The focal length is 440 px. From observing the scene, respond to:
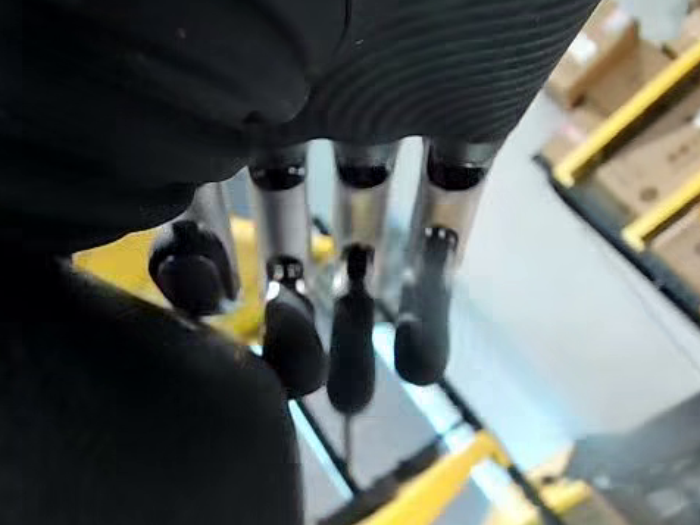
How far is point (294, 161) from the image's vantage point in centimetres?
11.5

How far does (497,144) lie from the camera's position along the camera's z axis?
0.334ft

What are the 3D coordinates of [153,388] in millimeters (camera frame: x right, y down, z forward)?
(-27, 17, 58)

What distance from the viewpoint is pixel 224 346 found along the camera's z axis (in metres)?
0.073

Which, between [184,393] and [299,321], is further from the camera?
[299,321]

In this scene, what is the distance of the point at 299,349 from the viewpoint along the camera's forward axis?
0.109 meters

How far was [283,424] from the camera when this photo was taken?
0.242 feet

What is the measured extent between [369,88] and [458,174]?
0.123ft

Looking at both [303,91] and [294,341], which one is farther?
[294,341]

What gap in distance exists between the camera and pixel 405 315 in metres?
0.119

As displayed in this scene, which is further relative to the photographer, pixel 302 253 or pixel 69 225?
pixel 302 253

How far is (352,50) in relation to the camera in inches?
2.79

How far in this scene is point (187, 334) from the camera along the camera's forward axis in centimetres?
6.9

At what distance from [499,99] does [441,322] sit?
0.056 m

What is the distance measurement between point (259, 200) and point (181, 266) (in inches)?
1.11

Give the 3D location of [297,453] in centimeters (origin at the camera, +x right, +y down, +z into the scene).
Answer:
(-0.9, 3.4, 7.6)

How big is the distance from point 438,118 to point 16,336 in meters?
0.077

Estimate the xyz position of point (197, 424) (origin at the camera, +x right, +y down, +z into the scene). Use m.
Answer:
(-0.022, 0.023, 0.060)

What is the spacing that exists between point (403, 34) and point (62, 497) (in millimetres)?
74

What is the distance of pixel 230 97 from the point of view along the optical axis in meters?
0.059
